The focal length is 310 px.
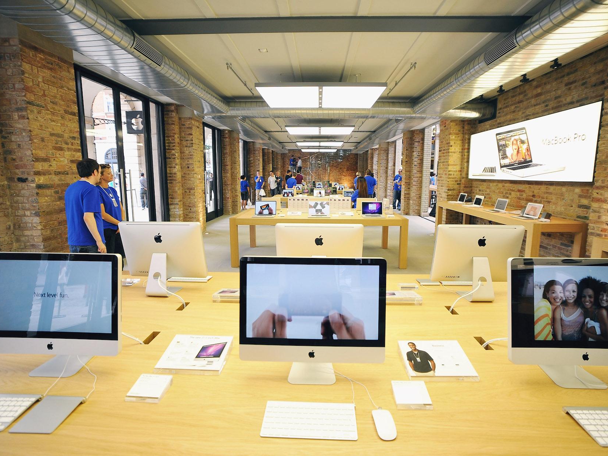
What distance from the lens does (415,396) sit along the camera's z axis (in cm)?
121

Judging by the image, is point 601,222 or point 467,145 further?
point 467,145

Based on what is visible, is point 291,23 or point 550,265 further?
point 291,23

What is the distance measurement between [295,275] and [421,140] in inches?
436

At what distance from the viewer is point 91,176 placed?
3342 mm

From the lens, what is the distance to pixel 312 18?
3.45 metres

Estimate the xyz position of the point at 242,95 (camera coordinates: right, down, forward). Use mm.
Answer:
(-1404, -3041, 7073)

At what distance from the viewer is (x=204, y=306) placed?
209 cm

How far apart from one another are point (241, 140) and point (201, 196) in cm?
707

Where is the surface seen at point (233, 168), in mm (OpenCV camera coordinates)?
(-2728, -2321, 12021)

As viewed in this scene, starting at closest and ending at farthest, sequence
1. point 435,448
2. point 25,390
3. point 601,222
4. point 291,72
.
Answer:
point 435,448, point 25,390, point 601,222, point 291,72

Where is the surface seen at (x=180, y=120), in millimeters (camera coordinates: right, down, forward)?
(-3123, -2727, 7867)

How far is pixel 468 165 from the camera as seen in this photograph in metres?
7.71

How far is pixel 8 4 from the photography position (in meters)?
2.39

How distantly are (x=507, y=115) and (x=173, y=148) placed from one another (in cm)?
754

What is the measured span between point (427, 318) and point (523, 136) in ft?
17.7

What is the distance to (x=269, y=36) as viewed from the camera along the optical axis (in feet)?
13.1

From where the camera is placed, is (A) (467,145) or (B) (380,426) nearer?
(B) (380,426)

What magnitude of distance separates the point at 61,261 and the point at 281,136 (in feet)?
44.3

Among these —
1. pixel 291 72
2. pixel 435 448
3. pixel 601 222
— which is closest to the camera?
pixel 435 448

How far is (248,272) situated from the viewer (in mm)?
1323

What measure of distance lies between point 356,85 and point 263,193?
529cm

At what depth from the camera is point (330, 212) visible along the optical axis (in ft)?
20.3
